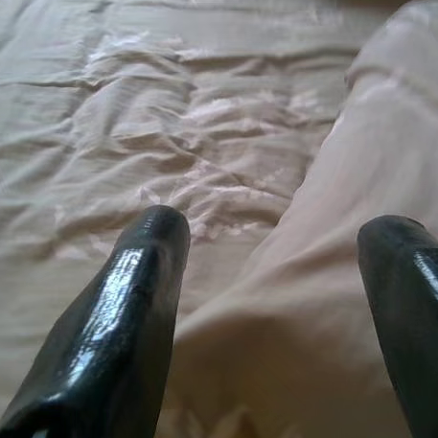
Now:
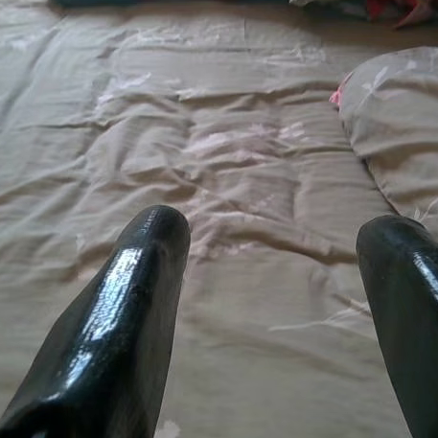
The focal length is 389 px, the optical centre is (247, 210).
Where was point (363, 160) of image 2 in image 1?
hidden
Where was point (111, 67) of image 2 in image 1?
[105, 23]
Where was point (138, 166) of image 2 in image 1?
[130, 131]
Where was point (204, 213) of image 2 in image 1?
[204, 186]
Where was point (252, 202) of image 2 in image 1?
[258, 176]
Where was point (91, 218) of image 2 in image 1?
[74, 187]
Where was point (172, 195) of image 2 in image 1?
[168, 166]
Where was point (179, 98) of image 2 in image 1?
[180, 58]
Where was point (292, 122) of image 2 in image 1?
[305, 90]
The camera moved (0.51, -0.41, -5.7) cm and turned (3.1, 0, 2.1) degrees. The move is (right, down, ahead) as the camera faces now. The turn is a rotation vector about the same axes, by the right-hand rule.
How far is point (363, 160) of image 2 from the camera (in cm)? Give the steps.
Match in image 1: hidden, so can't triangulate
Depth ≈ 55.1 cm
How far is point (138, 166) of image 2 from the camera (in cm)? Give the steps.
Match in image 1: (130, 131)
Lens distortion: small
With the camera's turn undone = (130, 131) rotated by (-3.1, 0, -2.1) degrees = (129, 157)
Shift in x = 129 - 138 = -9 px, too small to triangulate
Depth ≈ 52.8 cm
